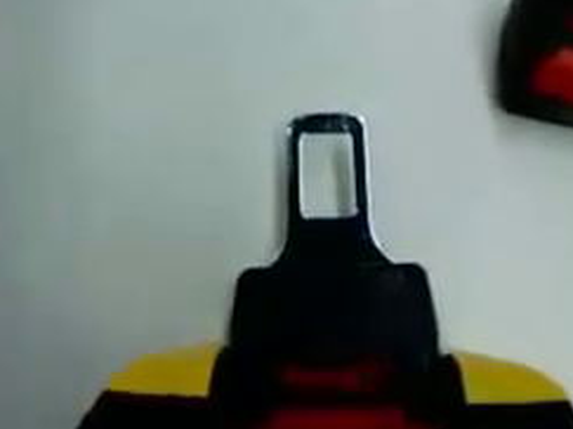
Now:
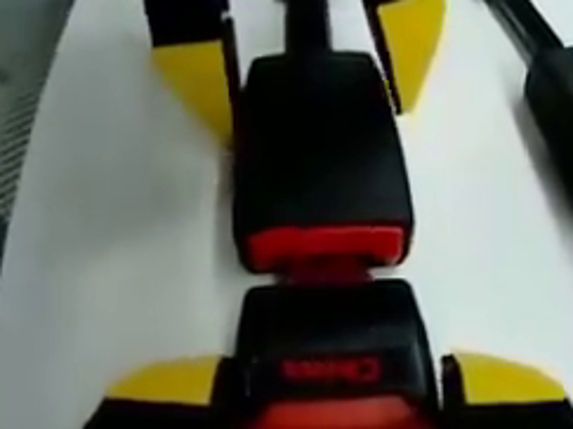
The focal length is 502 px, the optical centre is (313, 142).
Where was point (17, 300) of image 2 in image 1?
out of view
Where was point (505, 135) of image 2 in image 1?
out of view
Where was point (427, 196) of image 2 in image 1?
out of view
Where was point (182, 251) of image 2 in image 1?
out of view
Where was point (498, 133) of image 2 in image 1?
out of view
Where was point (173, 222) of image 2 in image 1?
out of view
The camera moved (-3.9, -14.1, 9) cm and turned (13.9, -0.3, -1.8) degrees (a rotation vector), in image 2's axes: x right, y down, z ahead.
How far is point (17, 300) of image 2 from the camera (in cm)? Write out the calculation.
Match in image 1: out of view, so can't triangulate
Estimated depth ≈ 14.1 cm
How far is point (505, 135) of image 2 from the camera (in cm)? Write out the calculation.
Match in image 1: out of view, so can't triangulate
Estimated depth ≈ 17.9 cm
